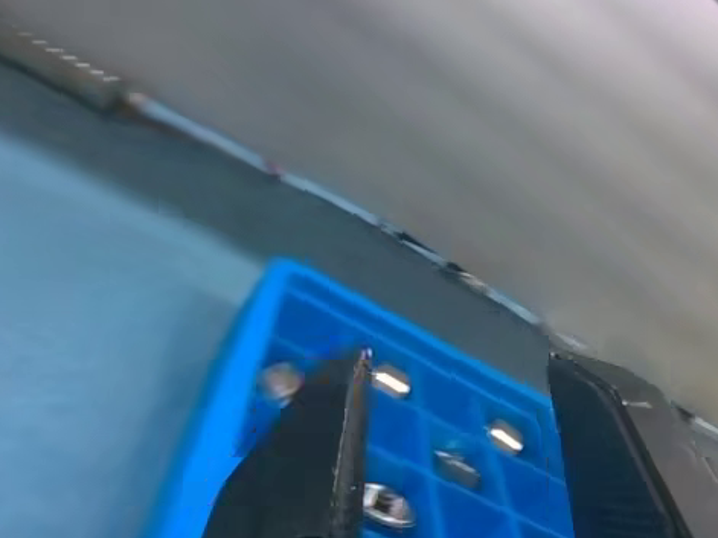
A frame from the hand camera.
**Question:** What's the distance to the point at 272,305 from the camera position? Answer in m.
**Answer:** 0.319 m.

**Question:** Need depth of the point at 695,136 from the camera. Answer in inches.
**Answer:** 26.6 in.

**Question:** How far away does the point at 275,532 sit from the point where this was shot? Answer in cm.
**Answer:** 6.0 cm.

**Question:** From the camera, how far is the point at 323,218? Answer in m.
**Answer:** 0.660 m.

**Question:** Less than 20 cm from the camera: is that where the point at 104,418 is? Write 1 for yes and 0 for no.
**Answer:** 0

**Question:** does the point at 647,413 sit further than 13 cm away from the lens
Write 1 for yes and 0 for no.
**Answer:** 0

